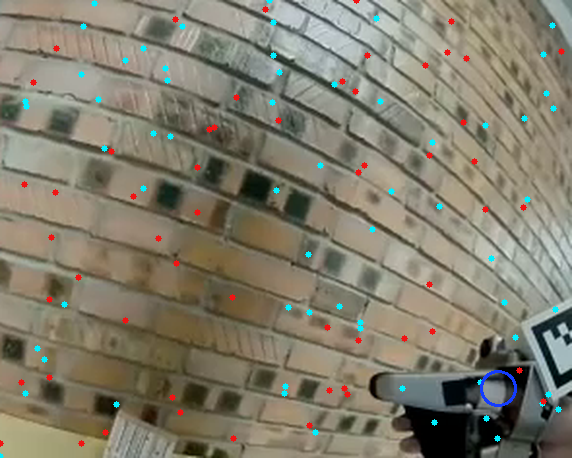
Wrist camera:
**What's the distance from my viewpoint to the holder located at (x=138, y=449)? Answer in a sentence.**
That's 27.3 cm.

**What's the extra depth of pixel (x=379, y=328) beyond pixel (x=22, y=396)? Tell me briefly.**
26.8 cm more distance.

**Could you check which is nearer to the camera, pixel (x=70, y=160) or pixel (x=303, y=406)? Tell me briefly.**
Pixel (x=70, y=160), by the look of it.

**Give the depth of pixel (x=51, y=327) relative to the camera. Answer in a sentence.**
Its depth is about 34.0 cm.

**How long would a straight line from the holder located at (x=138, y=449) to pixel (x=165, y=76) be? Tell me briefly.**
About 54.1 cm.

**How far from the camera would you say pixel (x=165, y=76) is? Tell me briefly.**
Close to 42.1 cm.

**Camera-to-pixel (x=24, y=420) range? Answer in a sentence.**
The depth is 29.8 cm.

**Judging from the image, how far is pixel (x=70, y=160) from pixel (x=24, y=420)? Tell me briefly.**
Roughly 45.2 cm in a straight line.

